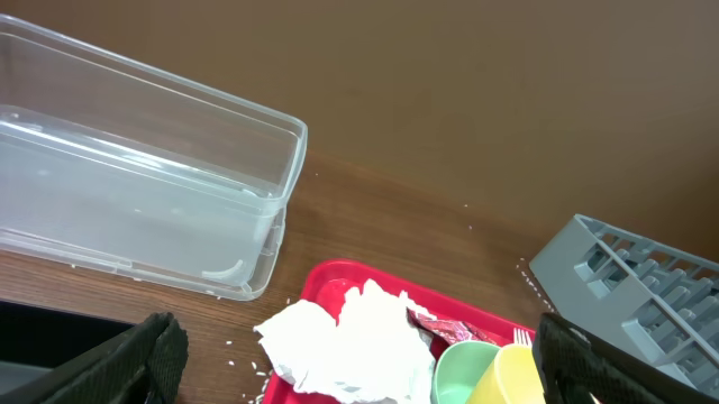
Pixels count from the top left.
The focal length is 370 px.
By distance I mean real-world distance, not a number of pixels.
* **distance from the spot at x=169, y=345 to the spot at x=391, y=373:** 23.7 cm
* **camera-to-spot at x=192, y=119 distance:** 40.7 cm
* **distance camera to the spot at x=169, y=345:** 8.8 cm
* **the spot at x=112, y=361 z-depth:** 6.9 cm
* **the spot at x=508, y=163 depth from viewpoint:** 64.1 cm
* **closest between the spot at x=23, y=372 and the spot at x=391, y=373:** the spot at x=23, y=372
* **the spot at x=431, y=267 distance to camera:** 45.4 cm
